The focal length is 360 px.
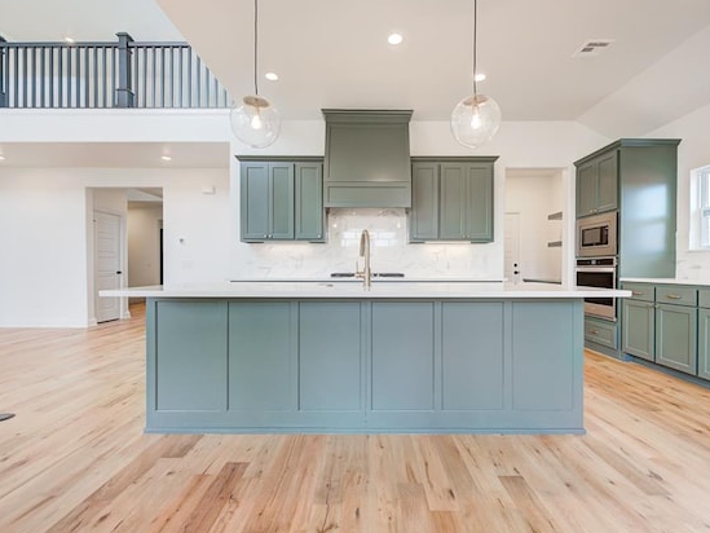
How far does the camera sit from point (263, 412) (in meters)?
2.33

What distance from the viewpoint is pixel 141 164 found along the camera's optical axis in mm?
5995

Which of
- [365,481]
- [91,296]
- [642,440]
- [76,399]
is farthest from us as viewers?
[91,296]

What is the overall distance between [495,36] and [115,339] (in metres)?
5.95

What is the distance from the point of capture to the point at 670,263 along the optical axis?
12.7 ft

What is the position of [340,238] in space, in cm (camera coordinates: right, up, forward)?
(-18, 38, 486)

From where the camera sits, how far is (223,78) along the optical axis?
3694 mm

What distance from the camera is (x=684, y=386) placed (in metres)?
3.10

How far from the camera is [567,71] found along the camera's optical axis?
3443 millimetres

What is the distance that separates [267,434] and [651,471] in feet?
7.23

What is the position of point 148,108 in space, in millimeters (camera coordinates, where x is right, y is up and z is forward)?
(-2771, 2128, 4891)

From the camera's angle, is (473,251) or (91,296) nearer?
(473,251)

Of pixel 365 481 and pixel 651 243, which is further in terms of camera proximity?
pixel 651 243

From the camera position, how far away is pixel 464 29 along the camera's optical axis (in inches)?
110

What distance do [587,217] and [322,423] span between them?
4198 millimetres

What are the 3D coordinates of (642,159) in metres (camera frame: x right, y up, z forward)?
(3.23, 1.20, 3.87)

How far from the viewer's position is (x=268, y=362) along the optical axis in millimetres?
2334

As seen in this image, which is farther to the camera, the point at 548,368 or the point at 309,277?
the point at 309,277

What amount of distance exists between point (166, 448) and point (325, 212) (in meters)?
3.04

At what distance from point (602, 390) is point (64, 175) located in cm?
827

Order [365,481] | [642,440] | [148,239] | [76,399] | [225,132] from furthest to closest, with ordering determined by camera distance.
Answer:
[148,239], [225,132], [76,399], [642,440], [365,481]

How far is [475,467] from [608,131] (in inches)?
186

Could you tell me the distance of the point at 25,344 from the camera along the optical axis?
16.1 ft
